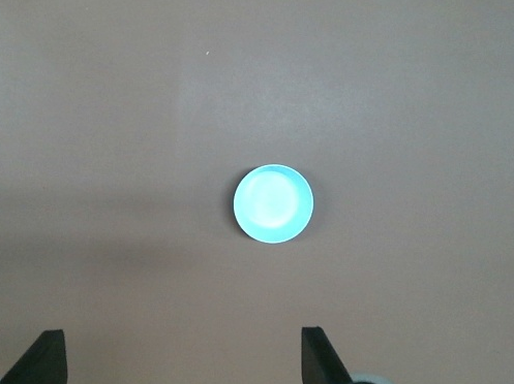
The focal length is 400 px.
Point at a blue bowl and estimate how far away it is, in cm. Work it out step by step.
Pixel: (273, 200)
Endpoints: (273, 164), (273, 243)
Size in pixels = 243 - 164 = 79 px
Real size ≈ 12.2 cm
Depth = focal length * real size / size in pixels = 400 * 12.2 / 79 = 61.8 cm
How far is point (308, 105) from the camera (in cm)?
62.5
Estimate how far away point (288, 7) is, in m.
0.607
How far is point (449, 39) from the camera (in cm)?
60.8
